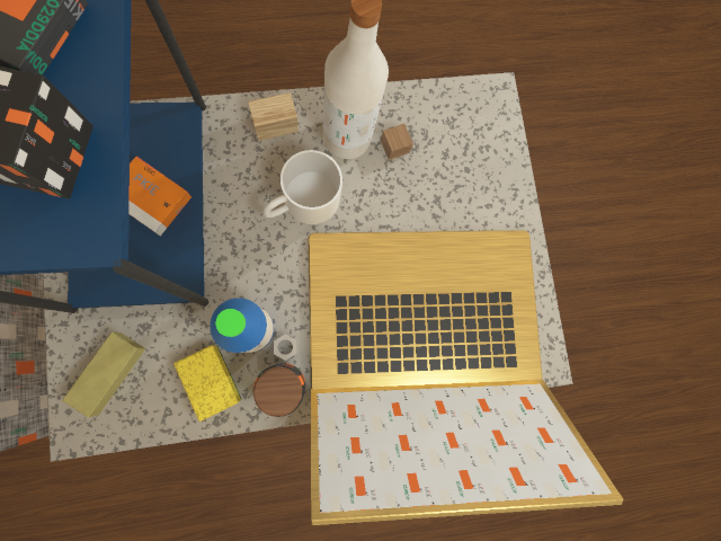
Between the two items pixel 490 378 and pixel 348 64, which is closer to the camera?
pixel 348 64

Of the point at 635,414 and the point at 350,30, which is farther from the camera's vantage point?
the point at 635,414

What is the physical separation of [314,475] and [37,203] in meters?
0.39

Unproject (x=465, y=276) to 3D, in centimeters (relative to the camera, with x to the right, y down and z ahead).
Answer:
(15.7, 0.9, 74.1)

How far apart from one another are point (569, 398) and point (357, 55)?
1.39 metres

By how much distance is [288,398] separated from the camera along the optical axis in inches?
23.67

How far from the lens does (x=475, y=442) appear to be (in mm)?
612

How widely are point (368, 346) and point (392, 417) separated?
0.11 metres

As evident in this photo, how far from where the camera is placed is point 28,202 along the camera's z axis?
408 mm

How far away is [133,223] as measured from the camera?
70.5 centimetres

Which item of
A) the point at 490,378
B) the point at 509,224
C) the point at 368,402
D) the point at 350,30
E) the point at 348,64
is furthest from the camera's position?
the point at 509,224

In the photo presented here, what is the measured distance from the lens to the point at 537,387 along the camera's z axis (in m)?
0.71

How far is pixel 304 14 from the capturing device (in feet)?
5.57

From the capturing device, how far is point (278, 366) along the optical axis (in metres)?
0.62

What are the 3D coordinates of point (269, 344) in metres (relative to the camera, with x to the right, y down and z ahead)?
(-0.130, 0.106, 0.712)

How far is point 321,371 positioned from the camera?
701 millimetres

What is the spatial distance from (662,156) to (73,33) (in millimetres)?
1854

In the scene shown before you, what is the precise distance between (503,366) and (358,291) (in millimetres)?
238

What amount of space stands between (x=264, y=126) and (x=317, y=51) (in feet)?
3.61

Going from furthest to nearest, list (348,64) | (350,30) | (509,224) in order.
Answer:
(509,224), (348,64), (350,30)

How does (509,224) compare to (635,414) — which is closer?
(509,224)

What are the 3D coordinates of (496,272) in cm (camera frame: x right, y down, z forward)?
(20.4, 0.3, 74.7)

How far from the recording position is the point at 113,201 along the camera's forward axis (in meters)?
0.41
